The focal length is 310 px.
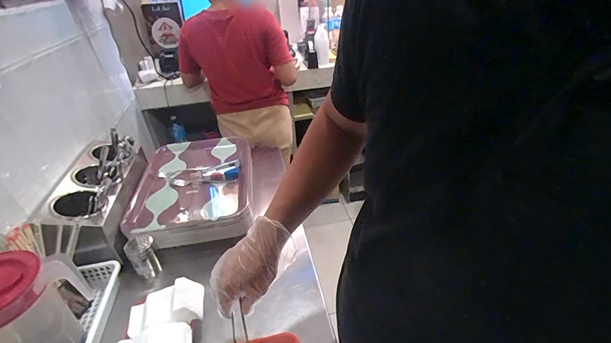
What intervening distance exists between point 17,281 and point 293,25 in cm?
199.5

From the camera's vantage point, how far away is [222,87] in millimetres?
1309

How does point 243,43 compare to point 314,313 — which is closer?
point 314,313

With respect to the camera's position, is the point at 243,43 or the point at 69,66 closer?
the point at 69,66

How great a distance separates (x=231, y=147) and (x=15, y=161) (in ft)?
1.894

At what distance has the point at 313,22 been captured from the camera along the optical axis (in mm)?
1893

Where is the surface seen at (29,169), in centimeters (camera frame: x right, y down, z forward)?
(-77.6, -0.7, 87.2)

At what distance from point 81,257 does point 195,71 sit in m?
0.994

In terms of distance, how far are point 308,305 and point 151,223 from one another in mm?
439

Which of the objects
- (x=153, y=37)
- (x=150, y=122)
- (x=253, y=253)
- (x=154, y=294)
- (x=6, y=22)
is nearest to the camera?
(x=253, y=253)

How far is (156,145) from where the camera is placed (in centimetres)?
159.0

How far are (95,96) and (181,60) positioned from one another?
384 millimetres

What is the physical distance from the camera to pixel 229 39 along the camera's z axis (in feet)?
4.006

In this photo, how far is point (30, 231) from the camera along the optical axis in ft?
2.037

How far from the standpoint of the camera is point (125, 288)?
720mm

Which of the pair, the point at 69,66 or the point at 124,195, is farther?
the point at 69,66

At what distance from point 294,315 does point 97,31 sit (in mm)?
1231

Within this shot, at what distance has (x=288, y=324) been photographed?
622mm

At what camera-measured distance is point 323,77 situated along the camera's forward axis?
5.556ft

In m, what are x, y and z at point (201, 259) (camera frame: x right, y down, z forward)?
(-0.268, 0.229, 0.801)

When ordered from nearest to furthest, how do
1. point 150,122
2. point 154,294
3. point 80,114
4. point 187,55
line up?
point 154,294 < point 80,114 < point 187,55 < point 150,122

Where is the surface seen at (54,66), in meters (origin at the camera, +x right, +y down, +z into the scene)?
(-0.753, -0.315, 0.930)

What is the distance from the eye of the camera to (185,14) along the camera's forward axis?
168.5 cm
